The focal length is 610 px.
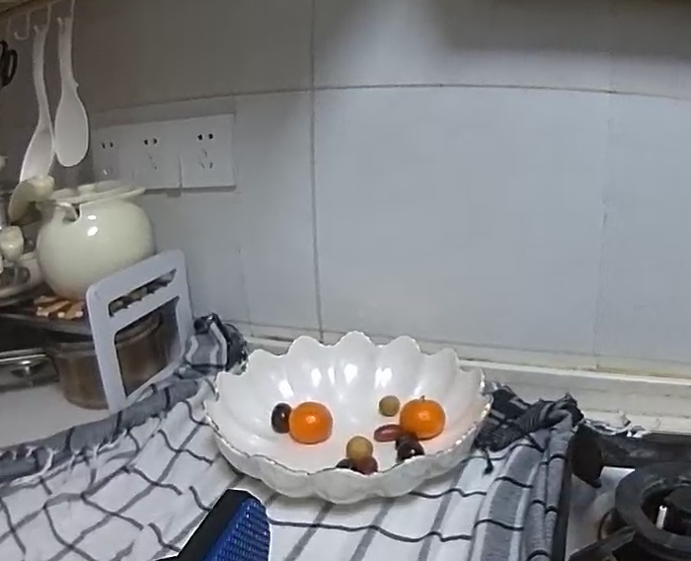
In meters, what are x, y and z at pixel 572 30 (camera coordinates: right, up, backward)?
(0.220, 0.263, -0.558)

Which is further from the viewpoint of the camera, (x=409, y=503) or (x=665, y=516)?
(x=409, y=503)

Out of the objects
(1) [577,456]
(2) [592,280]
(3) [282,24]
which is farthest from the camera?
(3) [282,24]

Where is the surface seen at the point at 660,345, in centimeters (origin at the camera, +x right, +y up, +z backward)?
(35.0, -7.1, -61.2)

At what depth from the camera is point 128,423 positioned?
0.651m

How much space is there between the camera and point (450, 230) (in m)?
0.669

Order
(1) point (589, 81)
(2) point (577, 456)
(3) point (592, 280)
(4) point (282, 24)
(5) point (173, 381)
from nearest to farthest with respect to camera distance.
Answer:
(2) point (577, 456) → (1) point (589, 81) → (3) point (592, 280) → (4) point (282, 24) → (5) point (173, 381)

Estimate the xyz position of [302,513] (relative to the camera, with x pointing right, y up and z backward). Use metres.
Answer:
(-0.044, -0.203, -0.513)

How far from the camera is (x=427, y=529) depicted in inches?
18.72

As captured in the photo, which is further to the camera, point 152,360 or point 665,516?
point 152,360

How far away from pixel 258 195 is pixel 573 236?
37.9 centimetres

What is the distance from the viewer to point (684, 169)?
21.72 inches

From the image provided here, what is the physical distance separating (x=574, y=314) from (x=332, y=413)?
29.2 centimetres

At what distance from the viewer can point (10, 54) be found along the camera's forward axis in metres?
0.715

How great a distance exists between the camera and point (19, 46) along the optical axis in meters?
0.716

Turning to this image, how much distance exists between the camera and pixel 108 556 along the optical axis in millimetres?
460

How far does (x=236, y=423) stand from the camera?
608 millimetres

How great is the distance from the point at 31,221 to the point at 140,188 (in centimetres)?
16.9

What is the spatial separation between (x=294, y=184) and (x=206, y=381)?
26.1 cm

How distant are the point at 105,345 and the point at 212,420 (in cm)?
17.9

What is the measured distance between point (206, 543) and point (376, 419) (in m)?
0.561

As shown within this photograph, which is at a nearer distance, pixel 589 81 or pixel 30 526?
pixel 30 526

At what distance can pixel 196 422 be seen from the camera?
2.233ft
